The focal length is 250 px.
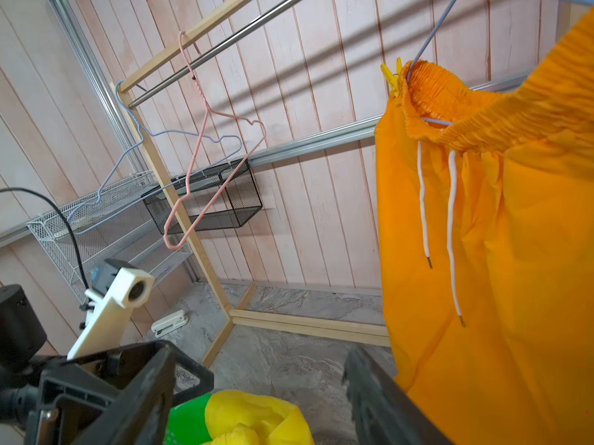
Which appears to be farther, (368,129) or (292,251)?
(292,251)

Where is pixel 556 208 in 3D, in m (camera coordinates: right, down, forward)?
(0.202, -0.011, 0.228)

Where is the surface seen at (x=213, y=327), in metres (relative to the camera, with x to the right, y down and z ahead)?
(-0.245, 0.283, 0.694)

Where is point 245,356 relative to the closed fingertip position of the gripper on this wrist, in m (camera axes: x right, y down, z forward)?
(-0.112, 0.248, 0.486)

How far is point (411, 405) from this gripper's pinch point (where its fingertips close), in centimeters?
4.9

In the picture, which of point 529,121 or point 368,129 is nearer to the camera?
point 529,121

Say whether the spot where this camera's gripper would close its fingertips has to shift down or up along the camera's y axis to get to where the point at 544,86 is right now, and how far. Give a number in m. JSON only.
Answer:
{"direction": "up", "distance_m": 0.127}

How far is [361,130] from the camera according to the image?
51.2 centimetres

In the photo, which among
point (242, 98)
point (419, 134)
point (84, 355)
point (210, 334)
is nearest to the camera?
point (84, 355)

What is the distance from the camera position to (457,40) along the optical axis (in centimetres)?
42.7

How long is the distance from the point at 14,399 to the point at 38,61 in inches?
32.01

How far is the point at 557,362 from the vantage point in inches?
9.75

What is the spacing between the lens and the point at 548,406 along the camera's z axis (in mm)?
264

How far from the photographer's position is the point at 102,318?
21.1cm

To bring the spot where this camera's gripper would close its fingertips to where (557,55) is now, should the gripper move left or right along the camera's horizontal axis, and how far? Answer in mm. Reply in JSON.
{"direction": "right", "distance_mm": 161}

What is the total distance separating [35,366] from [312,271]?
0.61m

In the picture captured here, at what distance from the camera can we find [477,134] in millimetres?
245

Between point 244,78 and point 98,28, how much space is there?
48.7 cm

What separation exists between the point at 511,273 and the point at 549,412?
0.386 ft

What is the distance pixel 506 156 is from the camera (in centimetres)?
23.4

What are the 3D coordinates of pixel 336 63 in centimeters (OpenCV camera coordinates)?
(7.2, -29.0, 49.7)

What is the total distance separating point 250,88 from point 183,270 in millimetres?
676

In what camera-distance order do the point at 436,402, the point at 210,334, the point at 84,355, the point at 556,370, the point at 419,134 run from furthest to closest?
the point at 210,334, the point at 436,402, the point at 419,134, the point at 556,370, the point at 84,355

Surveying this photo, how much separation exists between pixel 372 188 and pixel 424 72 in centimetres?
25.7

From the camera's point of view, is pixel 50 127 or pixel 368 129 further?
pixel 50 127

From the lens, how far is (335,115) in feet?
1.77

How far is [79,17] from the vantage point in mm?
635
